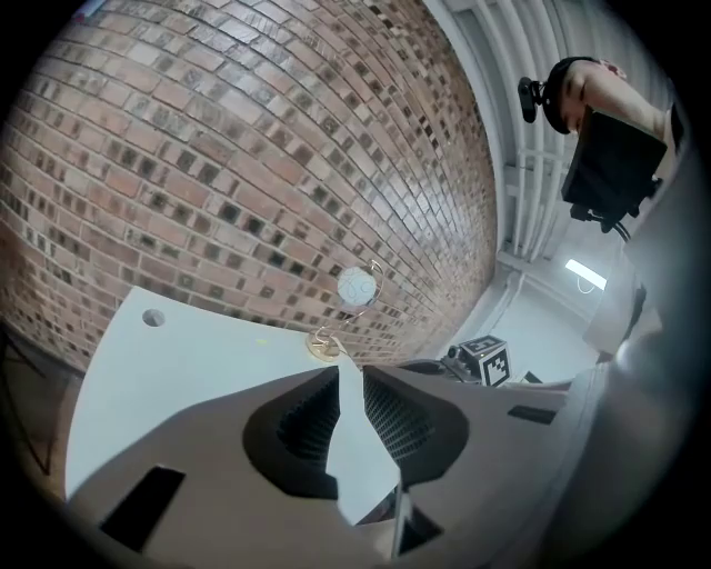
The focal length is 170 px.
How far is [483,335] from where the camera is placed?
7.701 feet

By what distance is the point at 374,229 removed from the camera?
65.7cm

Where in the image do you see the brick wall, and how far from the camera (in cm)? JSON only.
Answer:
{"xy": [244, 168], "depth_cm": 33.9}

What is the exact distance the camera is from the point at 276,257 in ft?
1.650

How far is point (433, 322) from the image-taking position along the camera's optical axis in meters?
1.655

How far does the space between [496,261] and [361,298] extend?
2.856m

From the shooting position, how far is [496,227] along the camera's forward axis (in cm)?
154.4

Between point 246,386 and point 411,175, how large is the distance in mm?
905

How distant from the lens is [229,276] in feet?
1.469

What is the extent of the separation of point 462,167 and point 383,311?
992mm

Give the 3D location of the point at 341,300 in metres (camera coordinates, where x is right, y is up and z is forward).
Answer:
(-0.046, -0.091, 0.751)

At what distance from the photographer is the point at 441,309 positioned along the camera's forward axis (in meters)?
1.587

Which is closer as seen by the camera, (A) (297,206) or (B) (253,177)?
(B) (253,177)

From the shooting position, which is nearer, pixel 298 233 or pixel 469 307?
pixel 298 233

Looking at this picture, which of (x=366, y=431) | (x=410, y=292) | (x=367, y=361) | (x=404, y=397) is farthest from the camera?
(x=367, y=361)

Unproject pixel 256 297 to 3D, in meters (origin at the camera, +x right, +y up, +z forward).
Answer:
(-0.327, -0.058, 0.528)

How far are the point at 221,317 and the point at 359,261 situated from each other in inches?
21.26

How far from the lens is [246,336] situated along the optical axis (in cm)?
45.1
